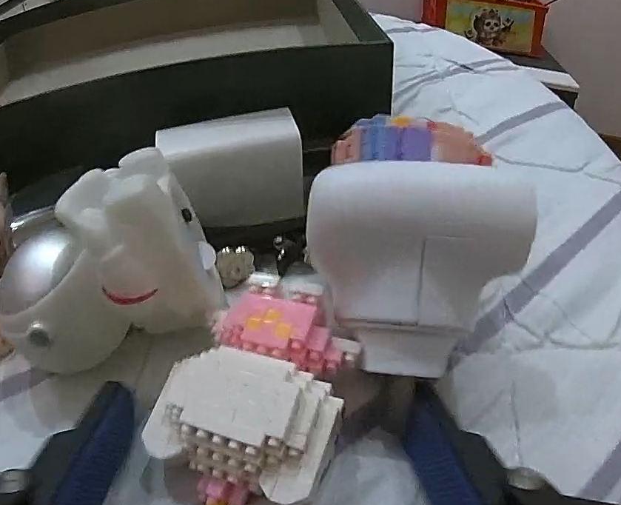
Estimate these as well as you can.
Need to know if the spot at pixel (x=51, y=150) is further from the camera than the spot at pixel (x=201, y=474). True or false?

True.

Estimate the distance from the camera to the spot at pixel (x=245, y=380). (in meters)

0.096m.

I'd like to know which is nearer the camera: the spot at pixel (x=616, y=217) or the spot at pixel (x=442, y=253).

The spot at pixel (x=442, y=253).

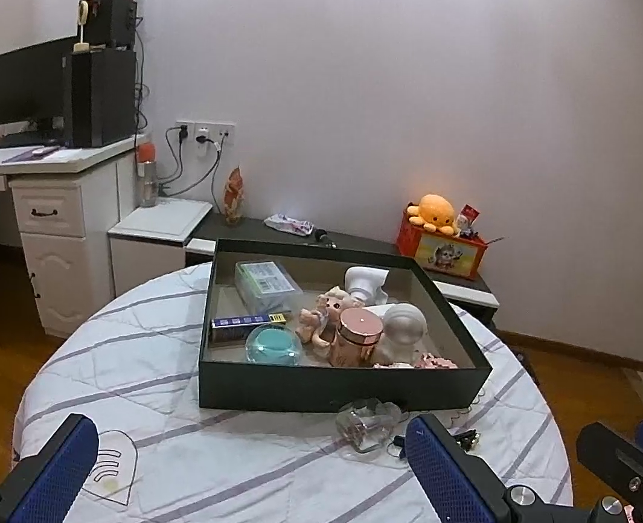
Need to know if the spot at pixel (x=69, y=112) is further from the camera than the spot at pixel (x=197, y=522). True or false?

True.

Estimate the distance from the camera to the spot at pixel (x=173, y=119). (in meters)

1.362m.

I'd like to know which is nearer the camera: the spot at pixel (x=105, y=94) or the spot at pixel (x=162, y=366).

The spot at pixel (x=162, y=366).

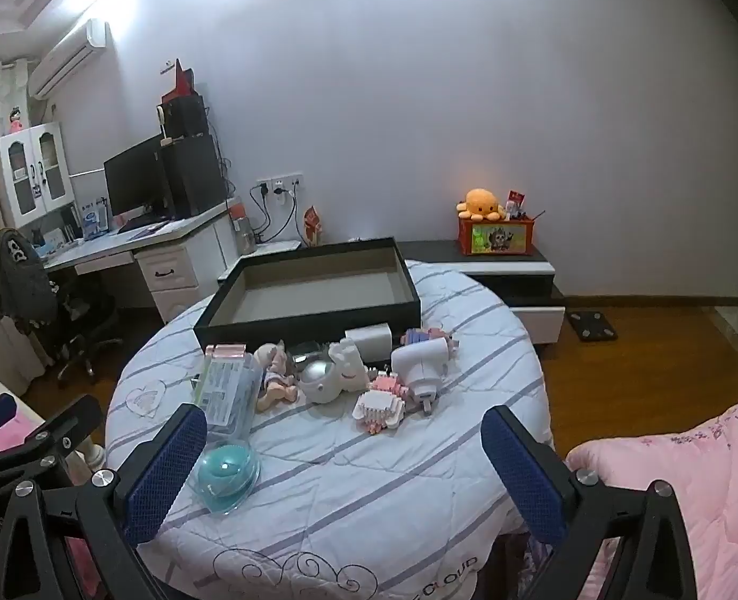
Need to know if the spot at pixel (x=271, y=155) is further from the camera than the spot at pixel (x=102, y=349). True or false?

False.

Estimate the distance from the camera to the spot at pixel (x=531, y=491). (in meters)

0.073m.

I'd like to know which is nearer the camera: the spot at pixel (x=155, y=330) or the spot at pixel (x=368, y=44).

The spot at pixel (x=368, y=44).

